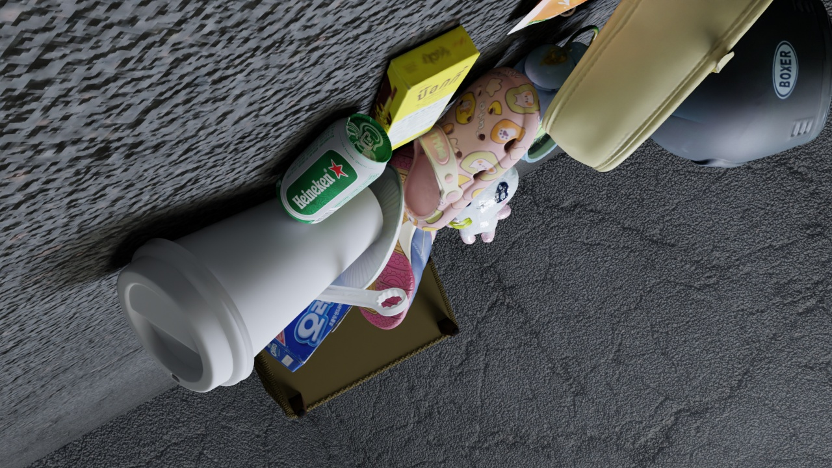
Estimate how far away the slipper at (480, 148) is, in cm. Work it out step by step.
Edge pixels: (533, 85), (406, 213)
Real size across the view: about 17.5 cm
Size in pixels = sqrt((533 - 406)^2 + (213 - 85)^2) = 180 px
Focal length: about 600 px
Distance = focal length * real size / size in pixels = 600 * 17.5 / 180 = 58.3 cm
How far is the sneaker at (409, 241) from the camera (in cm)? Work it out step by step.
Edge pixels: (413, 148), (377, 327)
Real size across the view: about 22.5 cm
Size in pixels = sqrt((413 - 377)^2 + (327 - 148)^2) = 183 px
Distance = focal length * real size / size in pixels = 600 * 22.5 / 183 = 73.8 cm
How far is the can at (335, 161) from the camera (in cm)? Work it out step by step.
Edge pixels: (284, 209), (382, 127)
Real size across the view: about 10.1 cm
Size in pixels = sqrt((382 - 284)^2 + (209 - 127)^2) = 128 px
Distance = focal length * real size / size in pixels = 600 * 10.1 / 128 = 47.3 cm
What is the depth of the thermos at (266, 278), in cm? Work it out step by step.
Edge pixels: (121, 306), (382, 219)
Real size across the view: about 24.3 cm
Size in pixels = sqrt((382 - 121)^2 + (306 - 219)^2) = 275 px
Distance = focal length * real size / size in pixels = 600 * 24.3 / 275 = 53.0 cm
